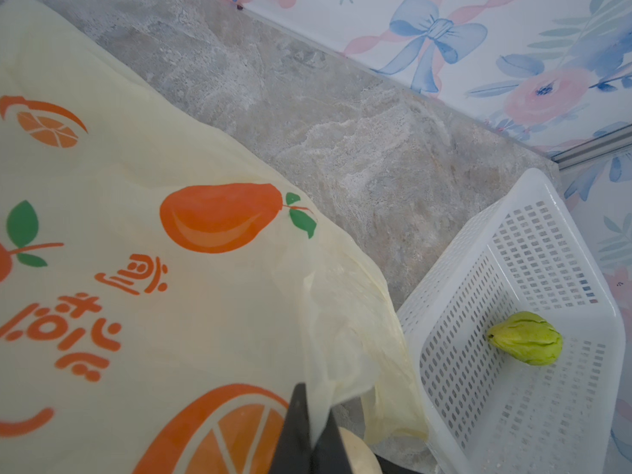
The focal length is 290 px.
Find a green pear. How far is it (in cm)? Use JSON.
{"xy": [528, 338], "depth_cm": 39.1}
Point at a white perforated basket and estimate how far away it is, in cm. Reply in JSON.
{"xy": [461, 326], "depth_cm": 40.0}
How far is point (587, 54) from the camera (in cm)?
41.6
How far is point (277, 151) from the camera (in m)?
0.32
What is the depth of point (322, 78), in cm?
37.3
